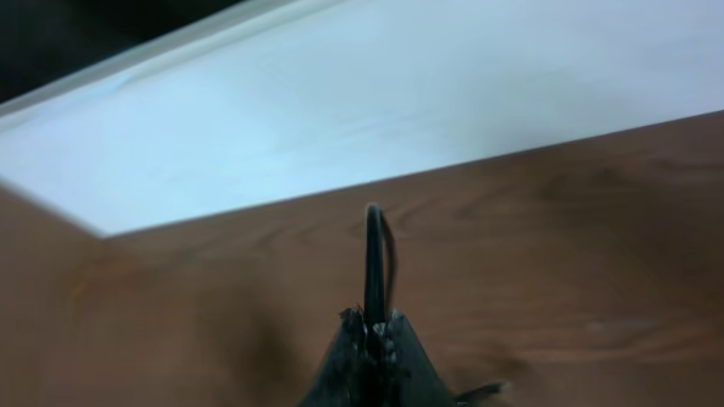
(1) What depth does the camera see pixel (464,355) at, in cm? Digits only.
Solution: 54.8
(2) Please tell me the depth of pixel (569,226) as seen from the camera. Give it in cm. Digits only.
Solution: 58.7
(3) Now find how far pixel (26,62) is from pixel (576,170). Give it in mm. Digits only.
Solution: 924
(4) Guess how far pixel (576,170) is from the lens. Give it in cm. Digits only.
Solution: 63.0
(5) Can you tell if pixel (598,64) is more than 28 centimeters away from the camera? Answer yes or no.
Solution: yes
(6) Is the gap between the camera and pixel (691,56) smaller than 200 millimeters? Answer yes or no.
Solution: no
